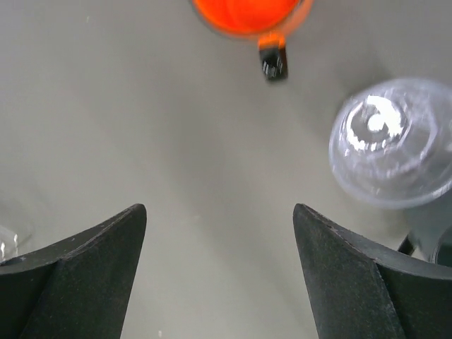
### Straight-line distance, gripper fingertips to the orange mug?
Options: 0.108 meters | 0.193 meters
0.193 meters

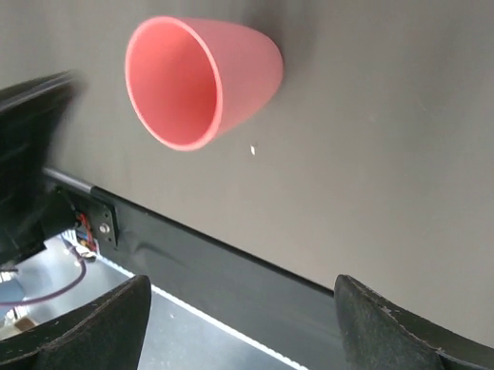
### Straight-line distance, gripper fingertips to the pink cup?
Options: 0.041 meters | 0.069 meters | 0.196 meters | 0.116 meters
0.196 meters

